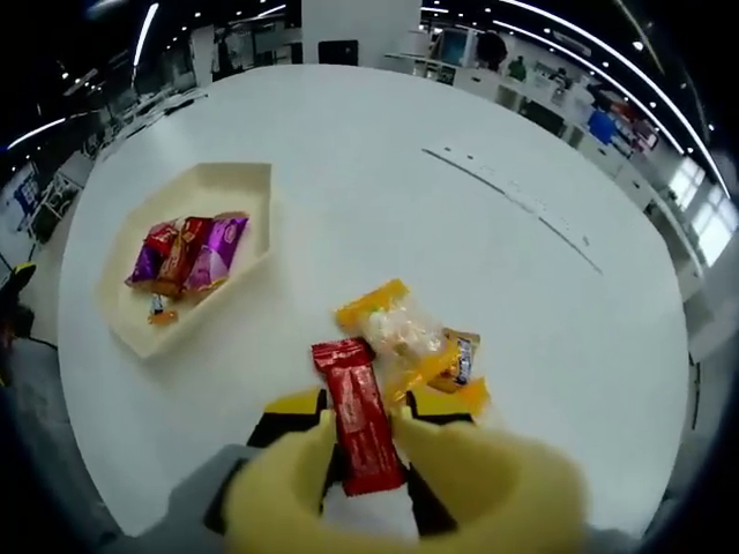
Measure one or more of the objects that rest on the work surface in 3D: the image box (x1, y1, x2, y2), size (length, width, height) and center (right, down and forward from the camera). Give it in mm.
yellow clear snack packet: [335, 279, 460, 403]; [66, 49, 16]; [16, 37, 143] mm

